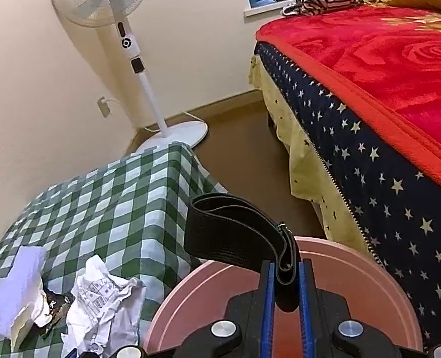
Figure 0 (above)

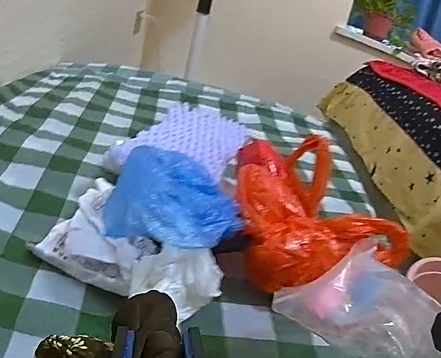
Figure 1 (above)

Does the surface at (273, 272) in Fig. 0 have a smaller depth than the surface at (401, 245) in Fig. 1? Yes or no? Yes
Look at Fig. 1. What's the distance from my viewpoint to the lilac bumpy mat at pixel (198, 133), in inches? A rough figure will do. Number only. 15
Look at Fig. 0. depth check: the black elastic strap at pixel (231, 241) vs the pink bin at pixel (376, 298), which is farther pink bin
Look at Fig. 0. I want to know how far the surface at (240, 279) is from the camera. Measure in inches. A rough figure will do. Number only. 13
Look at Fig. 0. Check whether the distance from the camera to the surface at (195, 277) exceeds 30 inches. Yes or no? No
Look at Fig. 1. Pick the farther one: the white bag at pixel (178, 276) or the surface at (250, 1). surface at (250, 1)
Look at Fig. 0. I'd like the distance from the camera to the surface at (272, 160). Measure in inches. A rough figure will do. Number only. 46
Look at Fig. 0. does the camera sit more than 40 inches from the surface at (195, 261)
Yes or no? No
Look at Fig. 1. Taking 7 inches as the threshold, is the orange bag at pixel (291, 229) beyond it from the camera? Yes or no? Yes
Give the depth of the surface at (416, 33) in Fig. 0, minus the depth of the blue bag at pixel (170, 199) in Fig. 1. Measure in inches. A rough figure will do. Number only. 5
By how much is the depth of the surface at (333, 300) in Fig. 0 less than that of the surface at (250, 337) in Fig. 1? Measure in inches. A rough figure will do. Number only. 6
